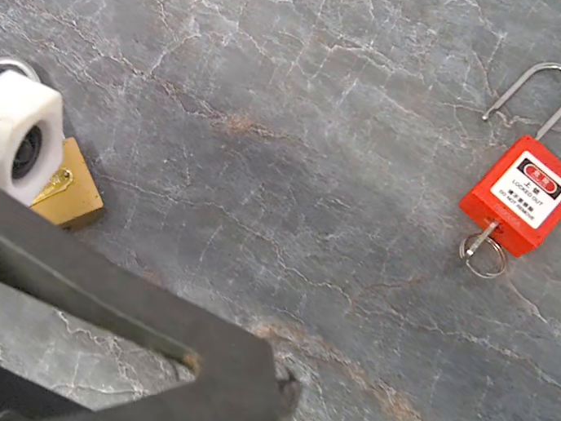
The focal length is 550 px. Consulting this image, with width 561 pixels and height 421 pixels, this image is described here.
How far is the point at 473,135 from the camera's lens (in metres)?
0.33

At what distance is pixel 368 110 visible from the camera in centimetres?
33.2

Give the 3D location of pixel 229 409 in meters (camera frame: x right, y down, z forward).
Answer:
(-0.009, 0.032, 0.095)

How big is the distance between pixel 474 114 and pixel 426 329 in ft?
0.40

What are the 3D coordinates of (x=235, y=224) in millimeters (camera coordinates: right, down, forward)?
(-27, 7, 302)

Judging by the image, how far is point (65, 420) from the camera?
7.8 cm

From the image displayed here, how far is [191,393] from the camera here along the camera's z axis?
0.305 ft

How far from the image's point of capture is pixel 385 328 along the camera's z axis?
0.29 m

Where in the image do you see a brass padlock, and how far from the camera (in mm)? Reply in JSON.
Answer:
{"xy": [68, 203], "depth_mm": 279}

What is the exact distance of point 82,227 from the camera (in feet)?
0.95

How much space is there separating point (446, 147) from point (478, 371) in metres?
0.11

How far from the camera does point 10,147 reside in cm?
15.0

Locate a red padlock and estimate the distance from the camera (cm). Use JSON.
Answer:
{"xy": [523, 197], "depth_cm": 30.2}

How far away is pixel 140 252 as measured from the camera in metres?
0.29

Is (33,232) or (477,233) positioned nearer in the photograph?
(33,232)

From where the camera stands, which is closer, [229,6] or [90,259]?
[90,259]

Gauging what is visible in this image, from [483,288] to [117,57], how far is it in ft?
0.78

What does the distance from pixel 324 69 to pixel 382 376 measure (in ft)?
0.54

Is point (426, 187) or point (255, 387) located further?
point (426, 187)
